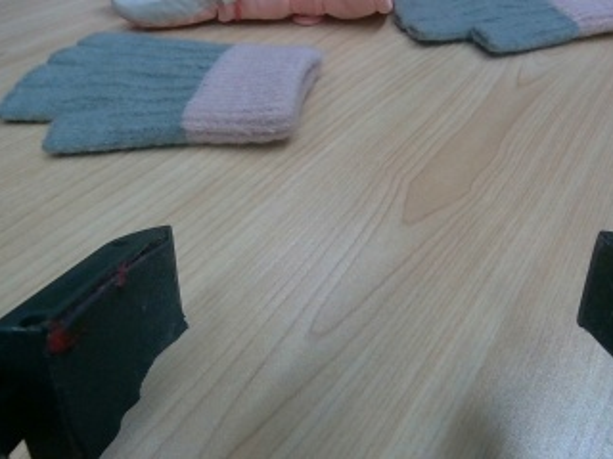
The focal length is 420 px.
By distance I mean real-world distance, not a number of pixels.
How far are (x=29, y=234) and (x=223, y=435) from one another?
0.115m

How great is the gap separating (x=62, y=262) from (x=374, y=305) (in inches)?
4.49

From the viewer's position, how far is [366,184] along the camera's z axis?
6.97 inches

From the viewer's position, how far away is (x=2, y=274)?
15.7 cm

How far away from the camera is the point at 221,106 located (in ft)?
0.647

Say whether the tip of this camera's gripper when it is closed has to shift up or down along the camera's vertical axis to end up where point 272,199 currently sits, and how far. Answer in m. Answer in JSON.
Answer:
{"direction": "up", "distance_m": 0.020}

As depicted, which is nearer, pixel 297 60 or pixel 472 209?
pixel 472 209

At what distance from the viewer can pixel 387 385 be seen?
0.388ft

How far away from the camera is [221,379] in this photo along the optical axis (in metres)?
0.124

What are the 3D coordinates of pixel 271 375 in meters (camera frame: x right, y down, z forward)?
(-0.010, 0.043, 0.123)

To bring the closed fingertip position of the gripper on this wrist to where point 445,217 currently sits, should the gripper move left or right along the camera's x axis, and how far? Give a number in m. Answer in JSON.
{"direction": "right", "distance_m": 0.036}

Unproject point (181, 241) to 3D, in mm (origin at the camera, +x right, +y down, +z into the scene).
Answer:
(-47, 5, 161)

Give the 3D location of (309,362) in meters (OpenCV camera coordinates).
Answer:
(0.001, 0.040, 0.125)

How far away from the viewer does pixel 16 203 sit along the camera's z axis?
7.17 inches

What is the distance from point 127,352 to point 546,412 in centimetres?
10.8

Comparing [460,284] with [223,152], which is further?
[223,152]

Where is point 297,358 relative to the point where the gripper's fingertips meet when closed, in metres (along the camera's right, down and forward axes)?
(-0.022, 0.031, 0.014)

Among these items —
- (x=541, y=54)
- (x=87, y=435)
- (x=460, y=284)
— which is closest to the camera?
(x=87, y=435)

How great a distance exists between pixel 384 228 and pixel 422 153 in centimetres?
5.1

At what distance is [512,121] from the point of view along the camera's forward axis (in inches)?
7.95

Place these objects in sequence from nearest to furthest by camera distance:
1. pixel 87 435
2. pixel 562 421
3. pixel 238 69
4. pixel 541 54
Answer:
1. pixel 87 435
2. pixel 562 421
3. pixel 238 69
4. pixel 541 54

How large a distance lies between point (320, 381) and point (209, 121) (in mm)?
130

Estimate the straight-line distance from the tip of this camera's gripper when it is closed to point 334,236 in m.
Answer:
0.047

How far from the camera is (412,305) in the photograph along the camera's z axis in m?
0.136

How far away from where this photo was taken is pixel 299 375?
122 mm

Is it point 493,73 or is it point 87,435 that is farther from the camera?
point 493,73
